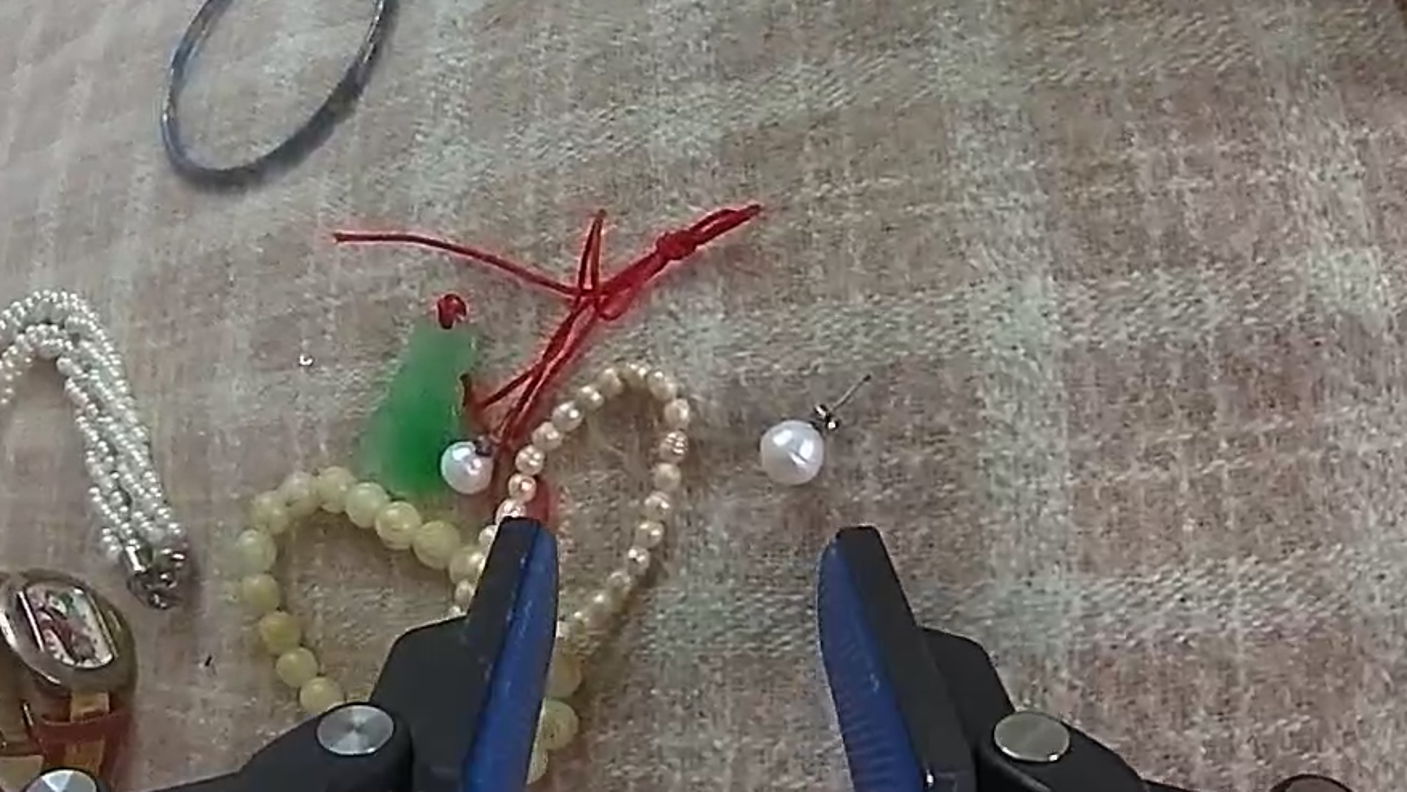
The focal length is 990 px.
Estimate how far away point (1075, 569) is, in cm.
11.5
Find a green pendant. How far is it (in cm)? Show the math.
Position in the image: (416, 420)
Opposite edges: (391, 492), (459, 327)
Apparent size = √((459 - 391)² + (492 - 327)²) = 178 px
Actual size ≈ 3.0 cm
Depth = focal length · actual size / apparent size = 990 · 3.0 / 178 = 16.7 cm
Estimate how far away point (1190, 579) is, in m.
0.11
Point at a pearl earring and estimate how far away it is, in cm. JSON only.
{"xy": [791, 449], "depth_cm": 13.1}
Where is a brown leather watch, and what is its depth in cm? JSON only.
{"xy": [40, 645], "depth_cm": 15.9}
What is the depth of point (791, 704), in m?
0.12
